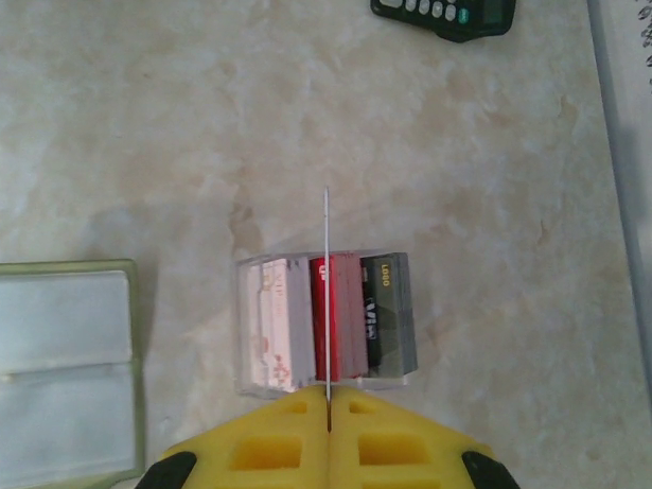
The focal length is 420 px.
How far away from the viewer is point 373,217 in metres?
0.385

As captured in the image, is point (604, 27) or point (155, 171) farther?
point (604, 27)

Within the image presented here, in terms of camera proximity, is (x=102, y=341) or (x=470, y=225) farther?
(x=470, y=225)

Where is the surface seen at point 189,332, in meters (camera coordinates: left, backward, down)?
(0.106, -0.322, 0.068)

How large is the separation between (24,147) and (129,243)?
4.12 inches

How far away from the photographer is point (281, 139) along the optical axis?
37.3 centimetres

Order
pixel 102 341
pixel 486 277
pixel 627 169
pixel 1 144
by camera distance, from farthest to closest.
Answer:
pixel 627 169 → pixel 486 277 → pixel 1 144 → pixel 102 341

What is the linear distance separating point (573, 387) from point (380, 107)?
341 mm

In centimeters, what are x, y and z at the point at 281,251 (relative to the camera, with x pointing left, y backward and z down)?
(3.8, -35.4, 0.6)

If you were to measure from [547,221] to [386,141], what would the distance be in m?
0.197

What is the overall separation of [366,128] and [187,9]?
0.629ft

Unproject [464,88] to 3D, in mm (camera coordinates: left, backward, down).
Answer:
(-147, -444, -165)

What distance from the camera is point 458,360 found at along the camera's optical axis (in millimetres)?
385

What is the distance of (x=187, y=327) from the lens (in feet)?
1.057

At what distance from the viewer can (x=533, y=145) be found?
457 mm

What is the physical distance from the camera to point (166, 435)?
0.304m

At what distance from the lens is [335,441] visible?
0.218ft

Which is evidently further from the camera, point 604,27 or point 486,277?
point 604,27

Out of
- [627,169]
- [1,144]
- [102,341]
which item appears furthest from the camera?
[627,169]

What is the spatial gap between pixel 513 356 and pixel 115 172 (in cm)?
39.4

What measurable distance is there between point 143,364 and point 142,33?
0.898 ft

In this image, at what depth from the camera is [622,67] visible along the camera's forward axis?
50.5cm

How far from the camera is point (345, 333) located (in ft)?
0.944
